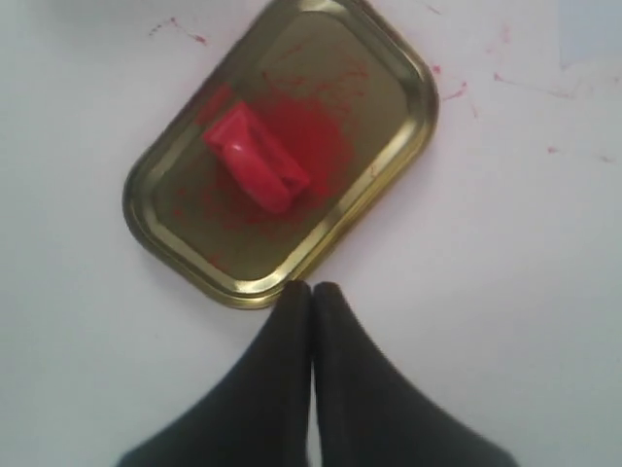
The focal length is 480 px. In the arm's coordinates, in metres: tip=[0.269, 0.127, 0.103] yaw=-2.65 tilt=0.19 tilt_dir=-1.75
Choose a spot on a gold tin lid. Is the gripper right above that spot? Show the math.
Gold tin lid: pixel (321, 68)
Going straight down, the gripper lands at: (277, 237)
Error right in the picture ~ 0.017 m
Error up in the picture ~ 0.075 m
Picture right, in the arm's axes = (cos(yaw), sin(yaw)) = (cos(-2.65), sin(-2.65)) = (-0.882, -0.472)
Picture up, in the arm's axes = (-sin(yaw), cos(yaw)) = (0.472, -0.882)
Move = error right * picture right + error up * picture up = 0.017 * (-0.882, -0.472) + 0.075 * (0.472, -0.882) = (0.020, -0.074) m
Goal = tip + move = (0.269, 0.127) + (0.020, -0.074) = (0.289, 0.053) m
Length of the move = sqrt(0.020**2 + (-0.074)**2) = 0.077 m
Lined up (within 0.02 m)? 0.077 >= 0.02, so no
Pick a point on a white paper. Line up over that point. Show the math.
White paper: pixel (590, 23)
Going straight down, the gripper lands at: (277, 237)
Error right in the picture ~ 0.140 m
Error up in the picture ~ 0.098 m
Picture right, in the arm's axes = (cos(yaw), sin(yaw)) = (cos(-2.65), sin(-2.65)) = (-0.882, -0.472)
Picture up, in the arm's axes = (-sin(yaw), cos(yaw)) = (0.472, -0.882)
Move = error right * picture right + error up * picture up = 0.140 * (-0.882, -0.472) + 0.098 * (0.472, -0.882) = (-0.077, -0.153) m
Goal = tip + move = (0.269, 0.127) + (-0.077, -0.153) = (0.192, -0.026) m
Length of the move = sqrt((-0.077)**2 + (-0.153)**2) = 0.171 m
Already lined up (within 0.02 m)? 0.171 >= 0.02, so no
